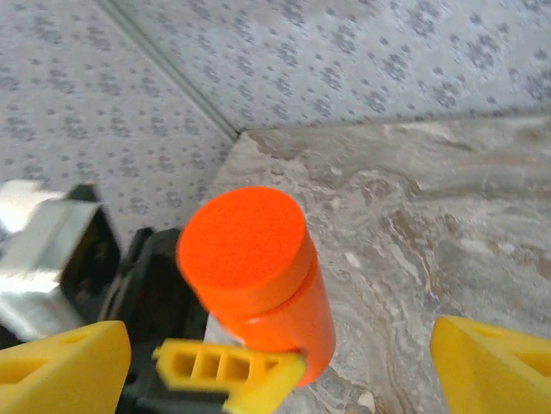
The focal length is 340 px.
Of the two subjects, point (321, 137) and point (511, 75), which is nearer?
point (511, 75)

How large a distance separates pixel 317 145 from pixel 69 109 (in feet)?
1.603

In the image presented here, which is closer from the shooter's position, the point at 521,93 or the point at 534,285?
the point at 534,285

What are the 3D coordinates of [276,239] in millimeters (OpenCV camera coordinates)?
(0, 11, 122)

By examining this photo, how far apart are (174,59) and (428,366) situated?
2.479ft

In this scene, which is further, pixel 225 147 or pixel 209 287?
pixel 225 147

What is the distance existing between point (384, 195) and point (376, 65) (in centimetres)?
20.1

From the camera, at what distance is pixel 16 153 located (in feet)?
1.961

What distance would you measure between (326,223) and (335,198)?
4.8 cm

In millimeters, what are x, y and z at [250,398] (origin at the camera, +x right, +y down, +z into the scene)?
(-11, 78, 136)

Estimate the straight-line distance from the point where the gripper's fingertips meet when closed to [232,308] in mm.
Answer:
31

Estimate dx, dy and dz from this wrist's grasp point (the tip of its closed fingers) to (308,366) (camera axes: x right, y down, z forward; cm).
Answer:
(1.5, 4.2, 7.1)

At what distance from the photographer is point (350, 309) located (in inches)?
17.59

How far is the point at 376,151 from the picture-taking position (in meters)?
0.570

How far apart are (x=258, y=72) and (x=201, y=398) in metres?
0.631

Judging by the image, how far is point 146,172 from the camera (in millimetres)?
770

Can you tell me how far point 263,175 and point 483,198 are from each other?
0.414 m

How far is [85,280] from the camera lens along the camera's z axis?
0.128m

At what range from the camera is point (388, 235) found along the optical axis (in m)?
0.472

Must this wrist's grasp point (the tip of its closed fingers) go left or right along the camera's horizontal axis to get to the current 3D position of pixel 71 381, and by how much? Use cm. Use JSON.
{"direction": "left", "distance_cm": 4.4}

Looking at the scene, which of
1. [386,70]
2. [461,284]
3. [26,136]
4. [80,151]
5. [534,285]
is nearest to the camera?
[534,285]

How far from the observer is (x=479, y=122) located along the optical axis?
0.484 meters

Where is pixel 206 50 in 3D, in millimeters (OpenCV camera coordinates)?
(-143, -318, 679)

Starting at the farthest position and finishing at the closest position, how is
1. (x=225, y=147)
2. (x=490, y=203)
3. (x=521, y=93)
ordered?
1. (x=225, y=147)
2. (x=521, y=93)
3. (x=490, y=203)

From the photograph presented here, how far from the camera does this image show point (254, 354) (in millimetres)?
147

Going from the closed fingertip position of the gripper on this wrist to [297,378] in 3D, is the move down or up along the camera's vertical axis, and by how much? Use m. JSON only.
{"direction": "down", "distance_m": 0.042}

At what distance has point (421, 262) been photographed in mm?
426
